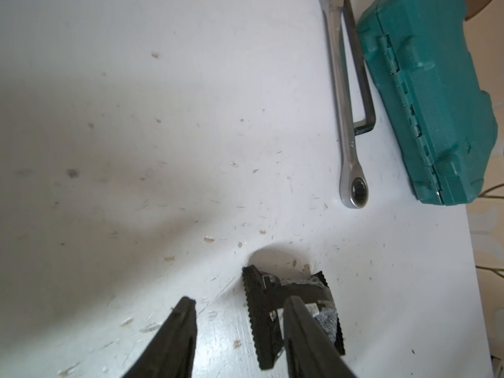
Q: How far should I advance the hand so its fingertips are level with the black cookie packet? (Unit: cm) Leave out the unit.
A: 3.1
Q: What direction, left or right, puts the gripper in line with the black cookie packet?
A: right
